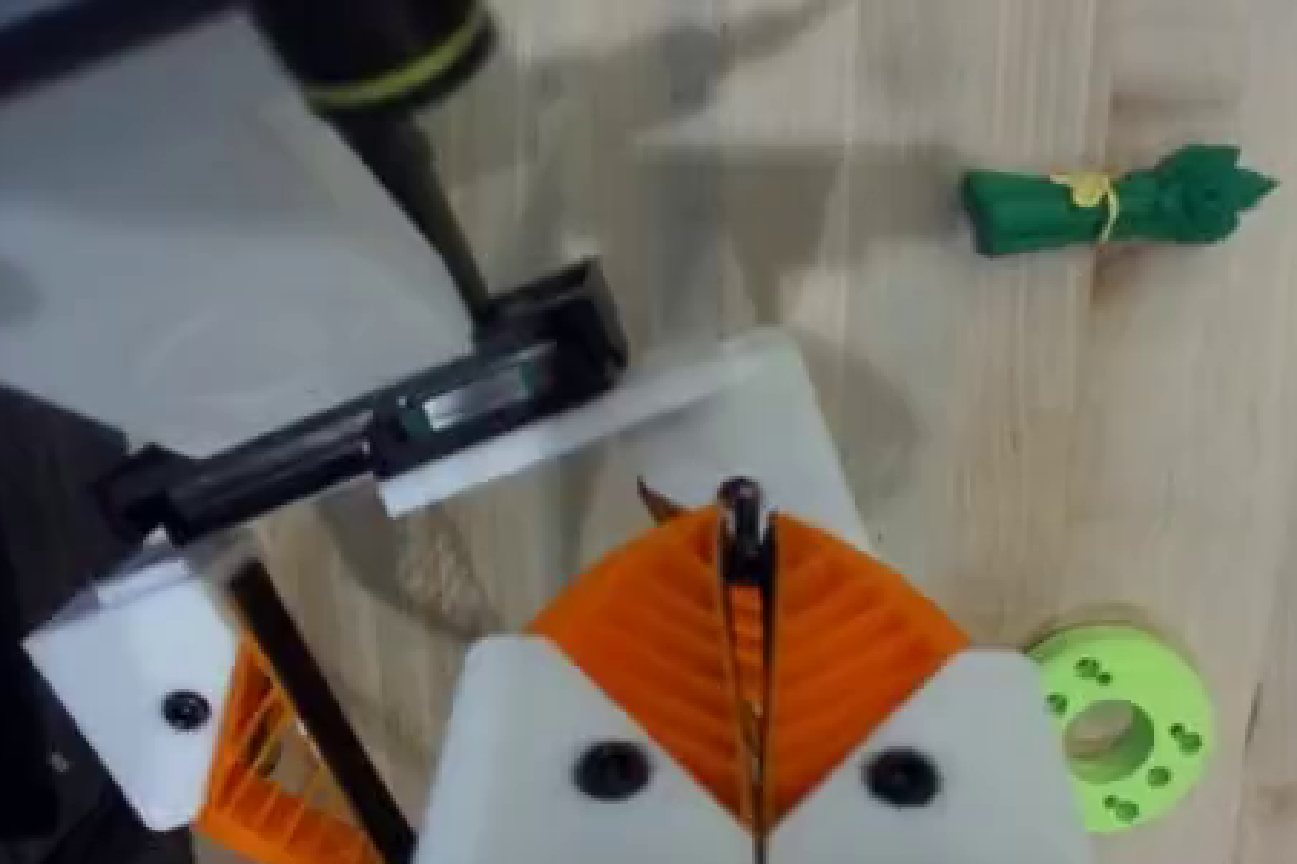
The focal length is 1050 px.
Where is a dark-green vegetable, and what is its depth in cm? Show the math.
Location: (1129, 196)
Opposite edges: (971, 221), (1276, 185)
Span in the image = sqrt((1276 - 971)^2 + (221 - 185)^2) = 307 px
True span ≈ 10.2 cm
Depth = focal length * true span / span in the image = 1050 * 10.2 / 307 = 34.9 cm
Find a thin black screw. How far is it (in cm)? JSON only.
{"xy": [741, 523], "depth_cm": 18.6}
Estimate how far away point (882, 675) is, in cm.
15.9
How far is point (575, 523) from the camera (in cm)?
40.6
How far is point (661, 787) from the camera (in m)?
0.14
